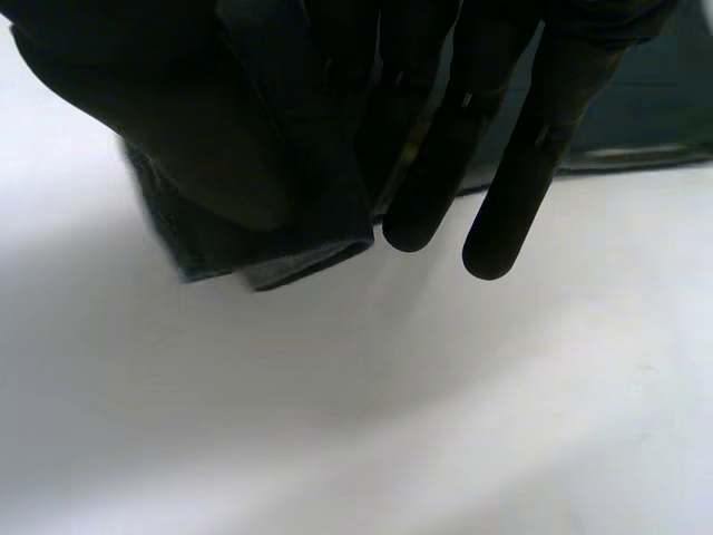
(1) Let me check the distance from the point at [259, 420] to the point at [474, 297]. In cm, please.
Solution: about 10.6 cm
(2) For the point at [643, 223] and the point at [519, 308], whose distance to the camera is larger?
Solution: the point at [643, 223]
(3) what is distance between the point at [33, 514] and the point at [643, 223]
In cm, please.
Solution: about 30.4 cm
(4) The point at [596, 168] is further than the point at [259, 420] by how much? In cm, please.
Solution: about 6.6 cm
(5) What's the camera depth reading for the point at [238, 518]? In cm, please.
Solution: about 16.3 cm
